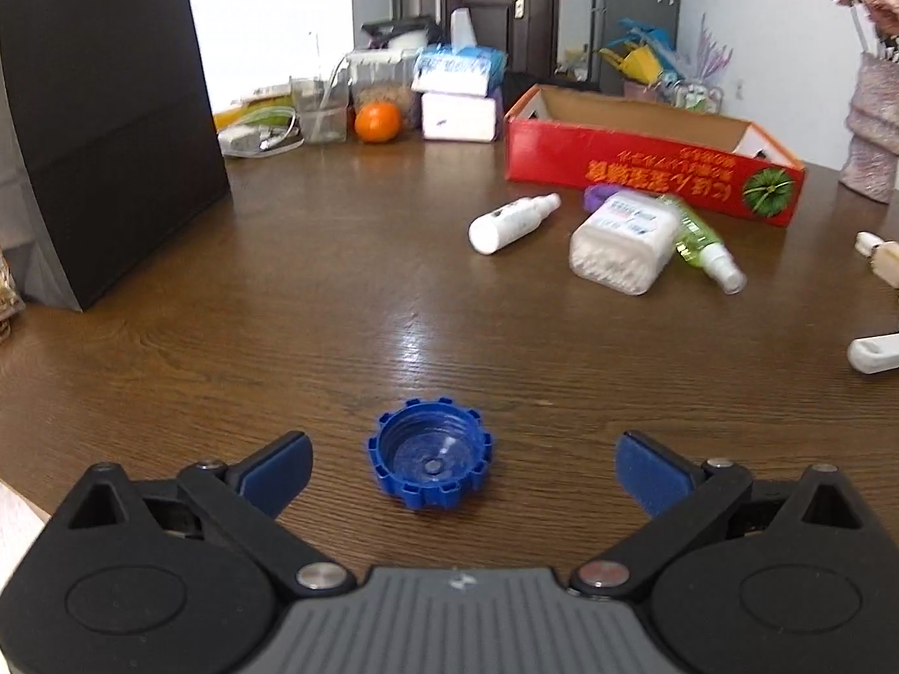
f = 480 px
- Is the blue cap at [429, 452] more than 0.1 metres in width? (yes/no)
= No
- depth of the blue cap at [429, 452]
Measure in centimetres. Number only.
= 21.8
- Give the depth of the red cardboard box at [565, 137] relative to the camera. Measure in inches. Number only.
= 18.1
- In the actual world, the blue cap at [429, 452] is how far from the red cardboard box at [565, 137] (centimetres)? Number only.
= 36.2
